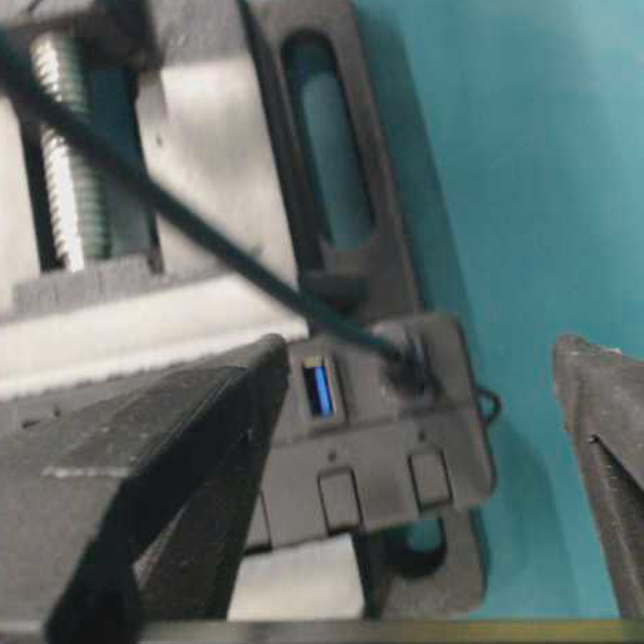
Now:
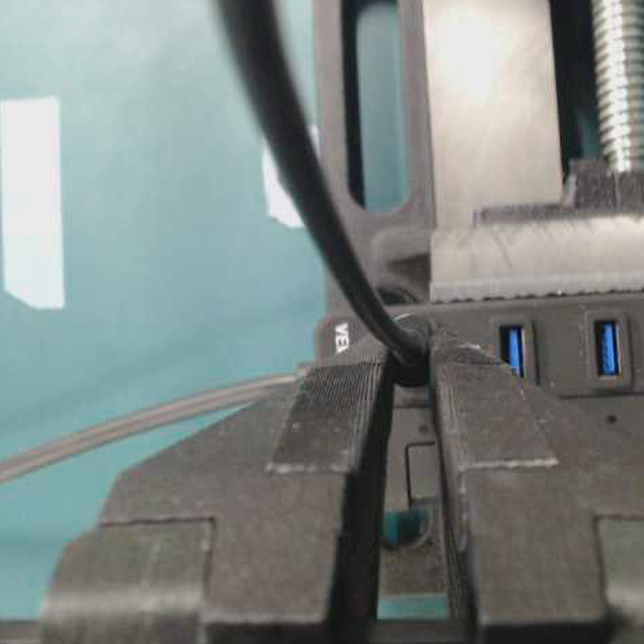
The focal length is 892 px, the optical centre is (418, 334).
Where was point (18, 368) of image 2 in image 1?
out of view
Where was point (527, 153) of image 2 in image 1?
[6, 265]
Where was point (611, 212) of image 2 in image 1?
[48, 314]
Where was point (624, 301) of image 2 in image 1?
[59, 401]
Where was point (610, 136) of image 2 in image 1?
[61, 240]
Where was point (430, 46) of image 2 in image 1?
out of view
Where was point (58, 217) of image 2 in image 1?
out of view
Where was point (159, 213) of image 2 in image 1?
out of view
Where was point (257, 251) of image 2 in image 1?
out of view
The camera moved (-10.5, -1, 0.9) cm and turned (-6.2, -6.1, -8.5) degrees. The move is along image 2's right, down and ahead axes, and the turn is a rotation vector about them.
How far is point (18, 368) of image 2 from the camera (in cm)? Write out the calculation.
In image 1: out of view, so can't triangulate
Estimated depth ~ 26.2 cm
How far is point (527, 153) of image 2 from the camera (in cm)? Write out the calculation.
In image 1: (6, 265)
Lens distortion: small
Corrected for the turn = (6, 265) rotated by (6.2, 6.1, 8.5) degrees = (131, 120)
Shift in x = 131 - 527 = -396 px
Pixels from centre = 131 - 418 = -287 px
Depth = (focal length * move right - pixels from centre * move ahead) / shift = (892 * (-10.5) - (-287) * 0.9) / (-396) = (-9366 - (-258.3)) / (-396) = -9107.7 / (-396) = 23.0 cm
